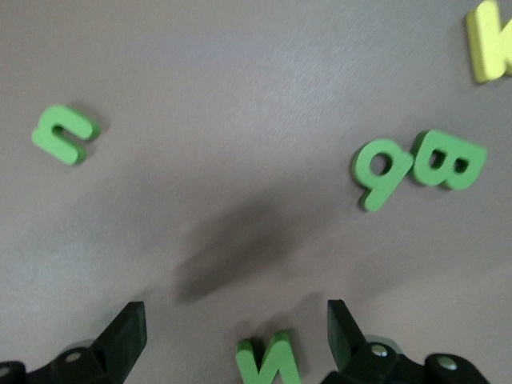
**Question:** From the camera's view, a person staring at the green n-shaped letter at pixel (278, 359) hears 'look at the green foam letter at pixel (59, 118)'. Which way do they turn, left or right?
**Answer:** left

**Question:** A hand sweeping in sideways from the right side of the frame would come level with which one first, the green foam letter at pixel (59, 118) or the green n-shaped letter at pixel (278, 359)?
**Answer:** the green n-shaped letter

**Question:** If this photo were rotated 180 degrees, which would then sit nearer the top edge, the green foam letter at pixel (59, 118) or the green n-shaped letter at pixel (278, 359)?
**Answer:** the green n-shaped letter

